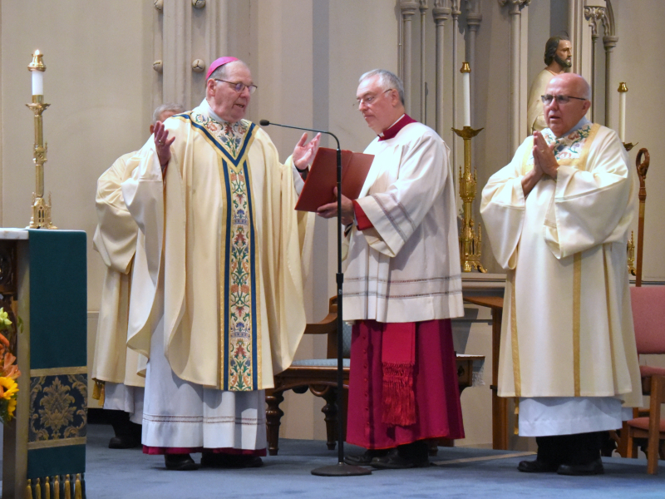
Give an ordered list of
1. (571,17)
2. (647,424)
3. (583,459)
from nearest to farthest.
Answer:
(583,459) → (647,424) → (571,17)

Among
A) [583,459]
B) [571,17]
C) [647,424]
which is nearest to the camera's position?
[583,459]

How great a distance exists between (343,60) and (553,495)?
6.84m

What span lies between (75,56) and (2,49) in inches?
19.8

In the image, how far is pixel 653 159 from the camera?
60.1 feet

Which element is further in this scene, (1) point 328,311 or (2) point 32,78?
(1) point 328,311

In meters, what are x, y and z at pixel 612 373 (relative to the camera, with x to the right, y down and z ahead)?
(1.20, 0.53, 9.08)

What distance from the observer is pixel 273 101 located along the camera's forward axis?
45.0 feet

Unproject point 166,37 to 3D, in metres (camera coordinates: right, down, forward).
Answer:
(-1.06, -1.36, 13.59)

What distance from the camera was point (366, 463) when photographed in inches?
381

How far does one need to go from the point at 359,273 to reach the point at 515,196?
0.82m

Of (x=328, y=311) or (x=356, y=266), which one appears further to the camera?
(x=328, y=311)

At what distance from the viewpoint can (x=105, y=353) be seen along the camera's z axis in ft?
38.7

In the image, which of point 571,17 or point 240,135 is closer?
point 240,135

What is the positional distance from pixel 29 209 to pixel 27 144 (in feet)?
1.43

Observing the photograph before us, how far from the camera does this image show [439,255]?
383 inches

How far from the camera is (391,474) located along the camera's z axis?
9.08 meters

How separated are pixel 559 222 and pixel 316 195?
107 cm

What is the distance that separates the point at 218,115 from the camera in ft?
32.1

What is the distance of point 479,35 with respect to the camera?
52.6 feet

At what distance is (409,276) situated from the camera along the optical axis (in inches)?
378

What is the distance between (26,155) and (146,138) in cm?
81

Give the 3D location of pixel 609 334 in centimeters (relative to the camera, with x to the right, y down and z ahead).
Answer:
(121, 37, 920)
